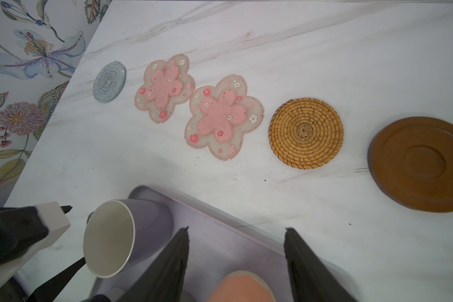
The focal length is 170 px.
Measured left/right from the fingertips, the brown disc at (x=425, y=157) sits 0.232 m right.
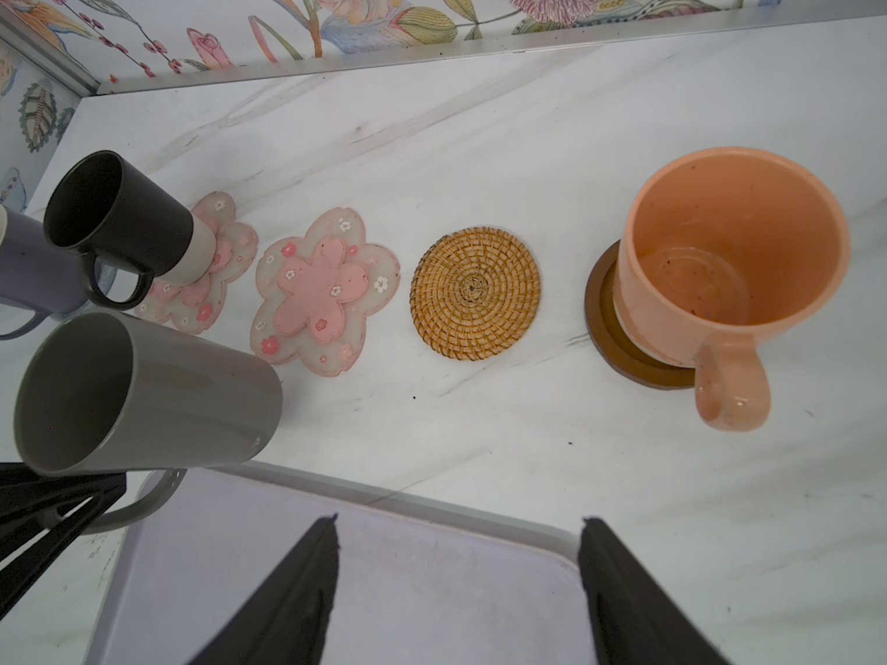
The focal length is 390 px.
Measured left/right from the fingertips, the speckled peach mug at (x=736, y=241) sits 0.167 m right.
